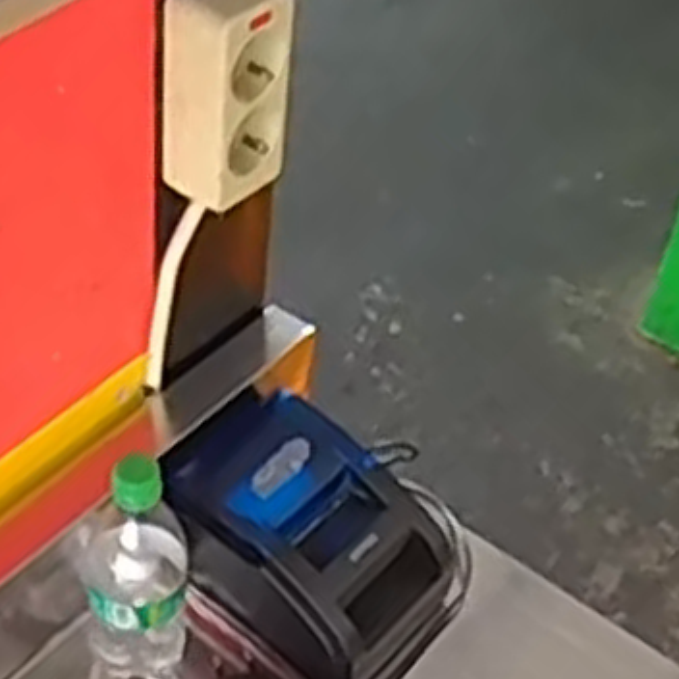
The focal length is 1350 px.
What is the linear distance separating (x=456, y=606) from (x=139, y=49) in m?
0.391

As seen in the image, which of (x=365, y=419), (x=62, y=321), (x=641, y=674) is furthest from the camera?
(x=365, y=419)

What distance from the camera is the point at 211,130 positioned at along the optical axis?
677mm

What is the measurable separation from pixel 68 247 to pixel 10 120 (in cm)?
9.7

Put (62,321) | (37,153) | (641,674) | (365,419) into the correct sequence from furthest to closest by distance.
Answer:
(365,419) > (641,674) > (62,321) > (37,153)

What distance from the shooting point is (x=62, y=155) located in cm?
67.1

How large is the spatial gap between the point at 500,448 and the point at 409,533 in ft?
4.394

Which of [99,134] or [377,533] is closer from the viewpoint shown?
[99,134]

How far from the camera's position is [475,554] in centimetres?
86.1

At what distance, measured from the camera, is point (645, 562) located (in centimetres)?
198.5

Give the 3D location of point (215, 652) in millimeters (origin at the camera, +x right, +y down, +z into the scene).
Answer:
(-75, 189, 809)

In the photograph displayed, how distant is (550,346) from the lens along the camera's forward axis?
2.338 m

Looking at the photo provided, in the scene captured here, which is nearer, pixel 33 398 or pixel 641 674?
pixel 33 398

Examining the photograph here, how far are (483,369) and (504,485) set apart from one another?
0.298 meters

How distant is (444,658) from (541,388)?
4.893 feet

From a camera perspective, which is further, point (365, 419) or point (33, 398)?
point (365, 419)

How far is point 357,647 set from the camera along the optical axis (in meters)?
0.753

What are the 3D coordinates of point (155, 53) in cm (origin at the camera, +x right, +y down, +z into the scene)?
(-9.2, -14.3, 67.4)

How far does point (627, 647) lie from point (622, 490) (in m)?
1.367

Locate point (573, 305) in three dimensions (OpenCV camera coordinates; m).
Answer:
(0.404, -0.058, 2.397)

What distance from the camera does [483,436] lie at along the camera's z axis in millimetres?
2139

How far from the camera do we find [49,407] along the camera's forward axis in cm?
75.6

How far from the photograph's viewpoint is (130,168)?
0.714 meters
